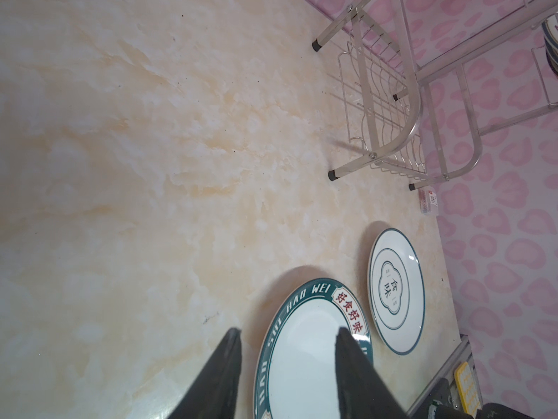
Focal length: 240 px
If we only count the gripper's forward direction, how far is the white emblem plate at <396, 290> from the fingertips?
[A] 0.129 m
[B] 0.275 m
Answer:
B
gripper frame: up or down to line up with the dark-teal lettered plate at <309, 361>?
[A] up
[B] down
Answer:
B
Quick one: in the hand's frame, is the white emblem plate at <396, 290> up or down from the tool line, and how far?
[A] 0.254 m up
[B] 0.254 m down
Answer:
B
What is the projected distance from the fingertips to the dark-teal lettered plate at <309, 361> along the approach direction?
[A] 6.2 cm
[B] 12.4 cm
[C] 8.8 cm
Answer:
B
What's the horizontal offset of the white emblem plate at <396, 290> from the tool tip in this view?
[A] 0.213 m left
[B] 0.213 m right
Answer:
B
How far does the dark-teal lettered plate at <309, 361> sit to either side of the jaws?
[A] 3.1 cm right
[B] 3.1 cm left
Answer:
A
